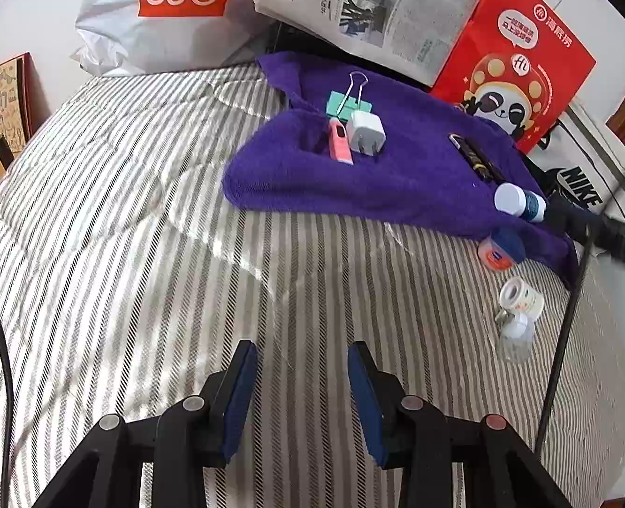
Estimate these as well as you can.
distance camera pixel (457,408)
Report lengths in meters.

The camera is 0.137 meters from pixel (457,408).

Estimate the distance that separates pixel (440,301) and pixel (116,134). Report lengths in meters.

That's roughly 0.276 meters.

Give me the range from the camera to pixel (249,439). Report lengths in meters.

It's roughly 0.104 meters from the lens.

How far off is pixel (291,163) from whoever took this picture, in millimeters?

The camera is 154 millimeters from pixel (291,163).

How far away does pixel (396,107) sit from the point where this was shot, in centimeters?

It's about 30.4 centimeters away.

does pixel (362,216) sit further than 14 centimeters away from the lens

yes

